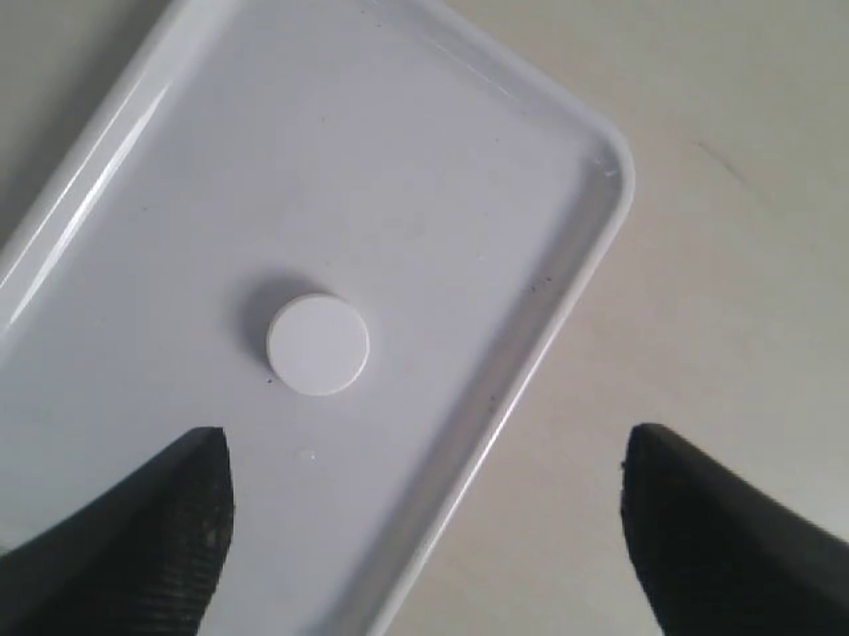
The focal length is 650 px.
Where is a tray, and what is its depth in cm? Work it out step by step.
Pixel: (361, 151)
Edge pixels: (53, 177), (496, 433)
Size in pixels = sqrt((496 - 53)**2 + (433 - 177)**2) = 512 px
Real size ~ 19.8 cm
Distance from the camera = focal length * real size / size in pixels = 650 * 19.8 / 512 = 25.1 cm
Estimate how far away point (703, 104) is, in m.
0.30
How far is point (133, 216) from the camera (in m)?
0.26
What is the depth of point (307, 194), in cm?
26.6
